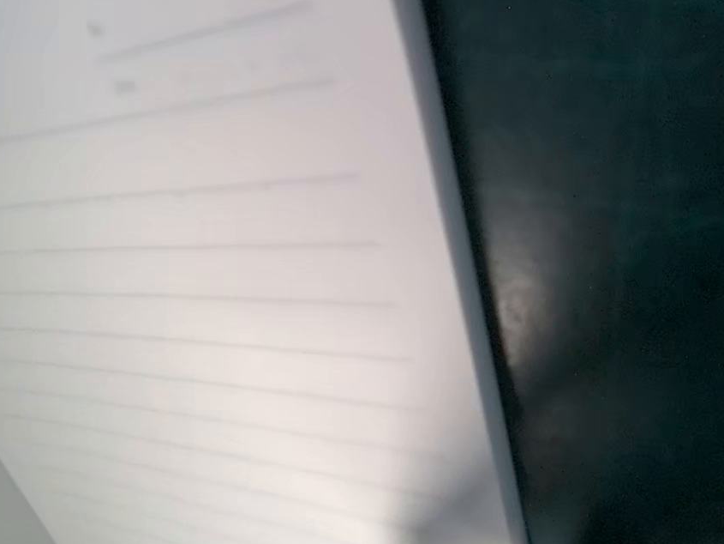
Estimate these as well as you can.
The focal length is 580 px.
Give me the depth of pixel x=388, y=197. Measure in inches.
3 inches
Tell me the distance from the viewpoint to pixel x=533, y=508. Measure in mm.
80 millimetres
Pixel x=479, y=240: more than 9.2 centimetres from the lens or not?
No
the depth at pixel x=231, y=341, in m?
0.10 metres
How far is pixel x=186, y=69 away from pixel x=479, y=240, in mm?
41 millimetres
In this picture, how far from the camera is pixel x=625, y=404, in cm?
7 centimetres
